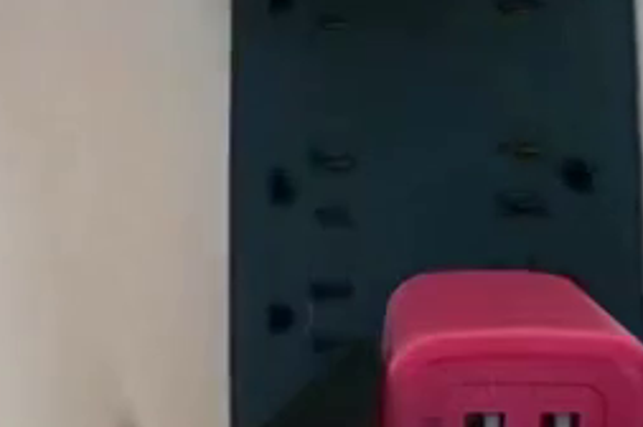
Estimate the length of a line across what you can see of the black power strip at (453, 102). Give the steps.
Real span ≈ 9.3 cm
Endpoints: (235, 102), (636, 102)
Span in the image = 636 - 235 = 401 px
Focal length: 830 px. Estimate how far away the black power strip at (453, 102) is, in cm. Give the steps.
Distance from the camera = focal length · real span / span in the image = 830 · 9.3 / 401 = 19.2 cm
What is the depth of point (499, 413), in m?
0.092
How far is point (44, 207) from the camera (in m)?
0.234
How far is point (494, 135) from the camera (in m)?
0.187
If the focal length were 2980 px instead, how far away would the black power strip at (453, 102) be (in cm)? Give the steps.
Distance from the camera = focal length · real span / span in the image = 2980 · 9.3 / 401 = 69.1 cm
